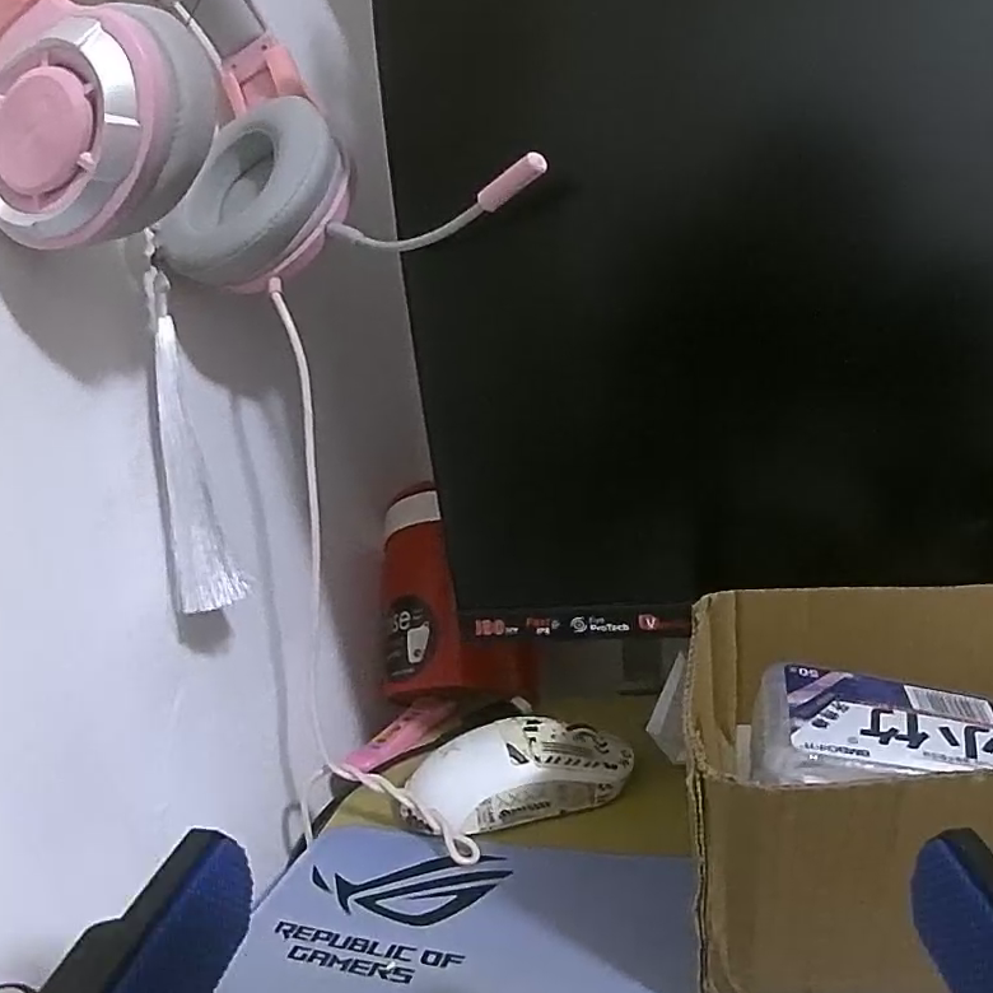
1. Suppose the image is mirrored top-to-bottom; is the white mouse then positioned higher in it than the pink cat-ear headset?
[A] no
[B] yes
B
2. Suppose someone mistakenly exchanged the positions of the red canister and the black monitor. Would the black monitor end up on the right or left of the red canister from this camera's view?
[A] left
[B] right
A
3. To drag the pink cat-ear headset toward the middle of the image, which side of it do you hold, left or right?
[A] left
[B] right
B
4. Suppose you list the objects from nearest to farthest relative to the camera. Is the white mouse listed later than the pink cat-ear headset?
[A] yes
[B] no
A
5. In the camera's view, should the gripper head left or right to get from the pink cat-ear headset to the red canister?
[A] left
[B] right
B
6. If the black monitor slid sideways at a constant speed, which way, right or left, would get it out of the photo later?
[A] right
[B] left
B
